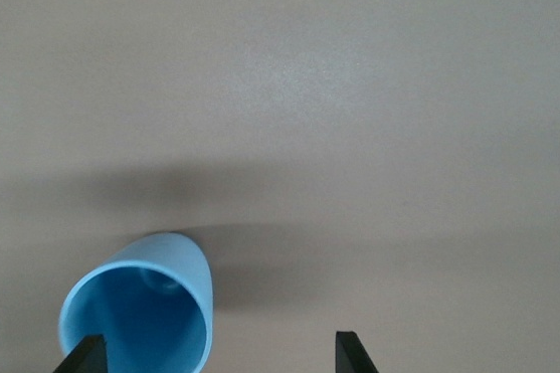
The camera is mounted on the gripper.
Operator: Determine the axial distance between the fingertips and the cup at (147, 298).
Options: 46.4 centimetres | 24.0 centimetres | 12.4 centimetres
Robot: 12.4 centimetres
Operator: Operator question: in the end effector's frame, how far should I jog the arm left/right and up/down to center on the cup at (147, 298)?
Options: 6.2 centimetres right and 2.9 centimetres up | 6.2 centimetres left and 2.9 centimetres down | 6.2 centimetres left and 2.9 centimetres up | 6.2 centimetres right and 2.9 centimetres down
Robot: 6.2 centimetres left and 2.9 centimetres down
